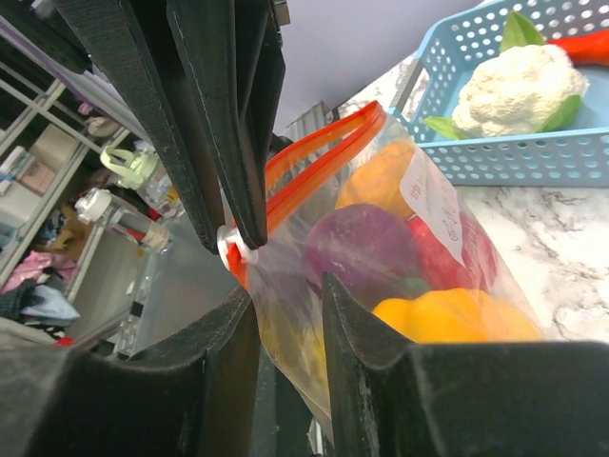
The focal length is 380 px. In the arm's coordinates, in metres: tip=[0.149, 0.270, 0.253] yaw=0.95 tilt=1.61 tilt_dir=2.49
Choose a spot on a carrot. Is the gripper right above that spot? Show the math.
Carrot: pixel (586, 49)
Where the gripper would land: (291, 279)
Gap right in the picture ≈ 0.215 m
Gap up in the picture ≈ 0.301 m
Picture right, in the arm's axes = (cos(yaw), sin(yaw)) = (cos(0.95), sin(0.95)) = (0.582, 0.813)
Picture up, in the arm's axes = (-sin(yaw), cos(yaw)) = (-0.813, 0.582)
Move = gap right × picture right + gap up × picture up = 0.215 × (0.582, 0.813) + 0.301 × (-0.813, 0.582) = (-0.120, 0.350) m
Goal = tip + move = (0.149, 0.270) + (-0.120, 0.350) = (0.029, 0.620) m
Distance to move = √((-0.120)² + 0.350²) = 0.370 m
Lined up (within 0.02 m)? 0.370 ≥ 0.02, so no
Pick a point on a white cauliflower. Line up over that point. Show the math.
White cauliflower: pixel (515, 89)
Where the gripper would land: (291, 279)
Gap right in the picture ≈ 0.135 m
Gap up in the picture ≈ 0.241 m
Picture right, in the arm's axes = (cos(yaw), sin(yaw)) = (cos(0.95), sin(0.95)) = (0.582, 0.813)
Picture up, in the arm's axes = (-sin(yaw), cos(yaw)) = (-0.813, 0.582)
Move = gap right × picture right + gap up × picture up = 0.135 × (0.582, 0.813) + 0.241 × (-0.813, 0.582) = (-0.117, 0.250) m
Goal = tip + move = (0.149, 0.270) + (-0.117, 0.250) = (0.032, 0.520) m
Distance to move = √((-0.117)² + 0.250²) = 0.276 m
Lined up to begin with (within 0.02 m)? 0.276 ≥ 0.02, so no
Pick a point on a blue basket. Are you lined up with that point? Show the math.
Blue basket: pixel (569, 157)
Where the gripper would land: (291, 279)
Gap right in the picture ≈ 0.141 m
Gap up in the picture ≈ 0.164 m
Picture right, in the arm's axes = (cos(yaw), sin(yaw)) = (cos(0.95), sin(0.95)) = (0.582, 0.813)
Picture up, in the arm's axes = (-sin(yaw), cos(yaw)) = (-0.813, 0.582)
Move = gap right × picture right + gap up × picture up = 0.141 × (0.582, 0.813) + 0.164 × (-0.813, 0.582) = (-0.051, 0.210) m
Goal = tip + move = (0.149, 0.270) + (-0.051, 0.210) = (0.098, 0.480) m
Distance to move = √((-0.051)² + 0.210²) = 0.216 m
Lined up (within 0.02 m)? 0.216 ≥ 0.02, so no
